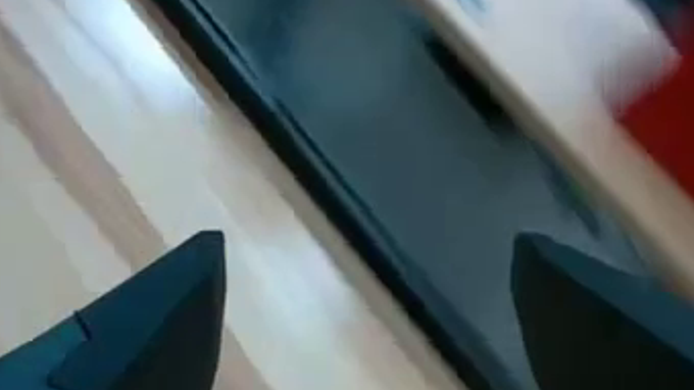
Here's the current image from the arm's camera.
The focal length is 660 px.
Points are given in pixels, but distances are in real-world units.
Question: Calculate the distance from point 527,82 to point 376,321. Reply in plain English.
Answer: They're about 52.8 cm apart.

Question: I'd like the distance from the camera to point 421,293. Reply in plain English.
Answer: Roughly 39.4 cm from the viewpoint.

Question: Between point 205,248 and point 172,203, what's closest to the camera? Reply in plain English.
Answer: I'd say point 205,248.

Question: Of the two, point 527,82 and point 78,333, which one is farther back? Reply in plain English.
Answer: Point 527,82 is the farther one.

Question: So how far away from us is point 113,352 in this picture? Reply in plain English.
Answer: About 6.6 cm from the camera.

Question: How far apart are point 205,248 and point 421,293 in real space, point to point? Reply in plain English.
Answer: About 30.9 cm apart.

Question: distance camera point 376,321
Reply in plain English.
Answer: 38.2 cm, roughly.

